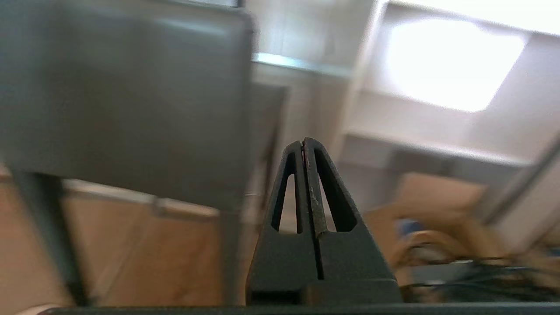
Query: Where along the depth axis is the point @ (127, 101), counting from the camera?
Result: 31.5 centimetres
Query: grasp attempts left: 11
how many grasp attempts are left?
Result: There are 11 grasp attempts left.
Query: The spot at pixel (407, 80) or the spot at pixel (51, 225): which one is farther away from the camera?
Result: the spot at pixel (407, 80)
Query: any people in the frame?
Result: No, nobody visible.
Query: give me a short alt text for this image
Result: Black gripper in front of a blurred room with grey furniture and a cardboard box.
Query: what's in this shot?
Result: A blurry, tilted indoor view with a black gripper in front, a large grey panel on legs at left, a brown floor, and a cardboard box with cables at lower right.
